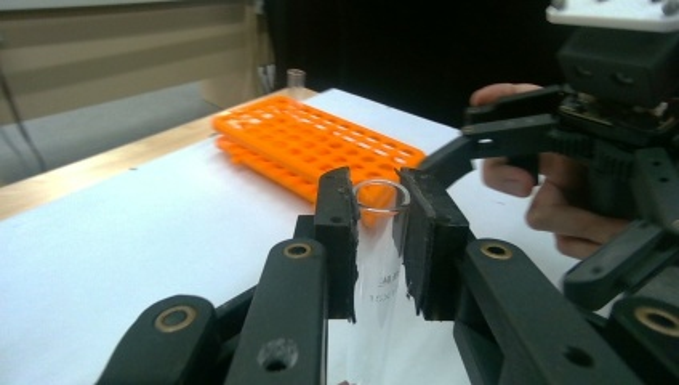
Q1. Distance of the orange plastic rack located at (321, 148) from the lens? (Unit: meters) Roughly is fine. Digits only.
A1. 0.39

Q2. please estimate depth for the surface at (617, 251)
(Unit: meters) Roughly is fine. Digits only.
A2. 0.12

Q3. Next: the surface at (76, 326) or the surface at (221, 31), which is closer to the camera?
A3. surface at (76, 326)

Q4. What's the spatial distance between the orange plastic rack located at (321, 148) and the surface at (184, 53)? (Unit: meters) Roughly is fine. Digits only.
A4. 1.45

